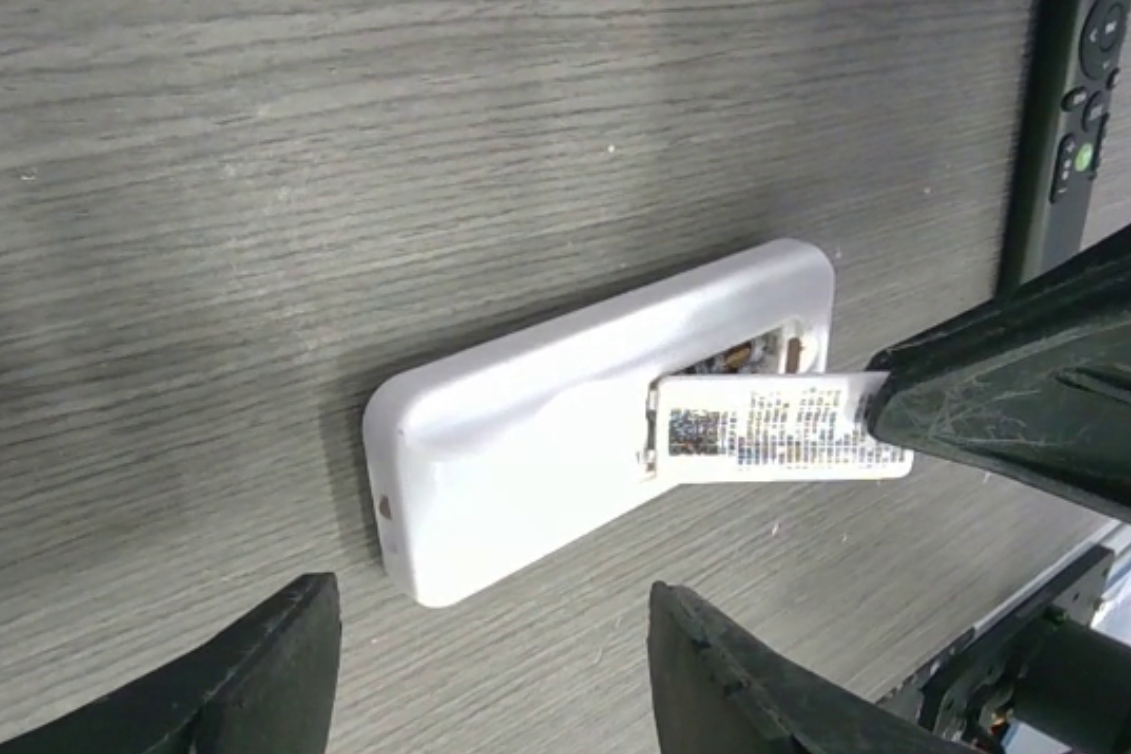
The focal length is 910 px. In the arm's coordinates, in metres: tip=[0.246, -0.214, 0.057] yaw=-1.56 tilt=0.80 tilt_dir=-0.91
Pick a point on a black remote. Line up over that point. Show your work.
Black remote: at (1081, 26)
Spot straight below the gripper: (371, 520)
Gap right in the image ≈ 0.249 m
Gap up in the image ≈ 0.092 m
Image right, in the arm's axes = (cos(yaw), sin(yaw)) = (cos(-1.56), sin(-1.56)) = (0.011, -1.000)
Image up, in the arm's axes = (-sin(yaw), cos(yaw)) = (1.000, 0.011)
Move = gap right · image right + gap up · image up = 0.249 · (0.011, -1.000) + 0.092 · (1.000, 0.011) = (0.095, -0.248) m
Goal = tip + move = (0.246, -0.214) + (0.095, -0.248) = (0.341, -0.462) m
Length of the move = √(0.095² + (-0.248)²) = 0.266 m
Lined up already (within 0.02 m)? 0.266 ≥ 0.02, so no
